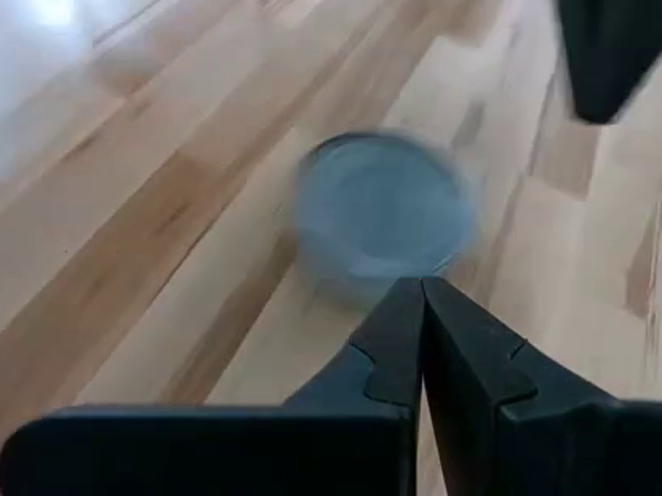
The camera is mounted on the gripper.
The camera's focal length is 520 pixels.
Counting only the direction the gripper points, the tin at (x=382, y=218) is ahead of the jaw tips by 16 cm.
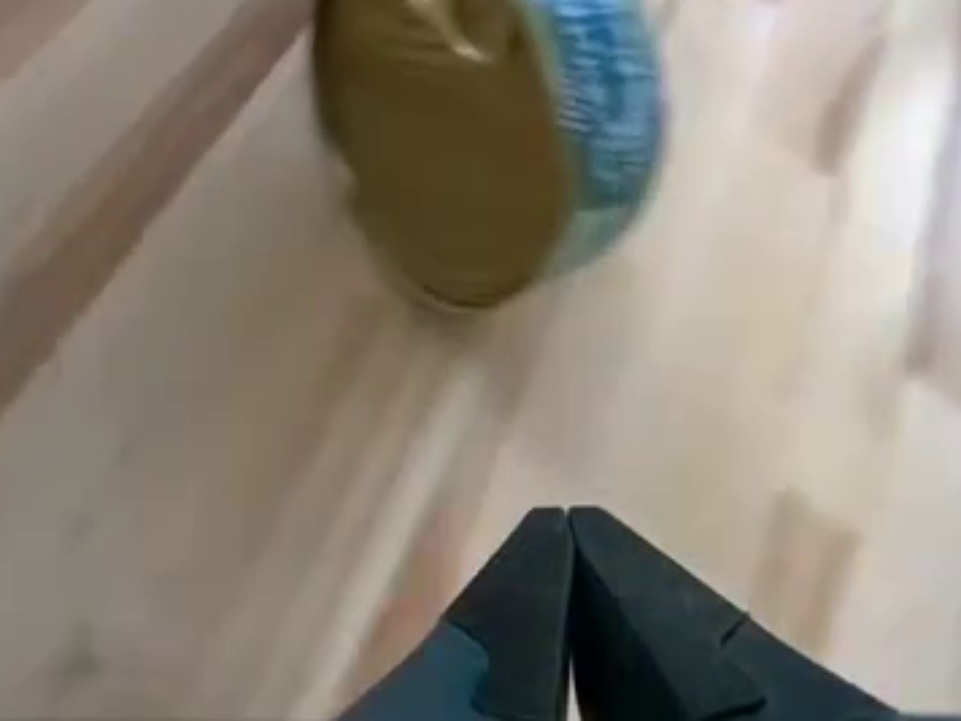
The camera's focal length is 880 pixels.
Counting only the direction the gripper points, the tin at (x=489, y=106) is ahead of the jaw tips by 8 cm.
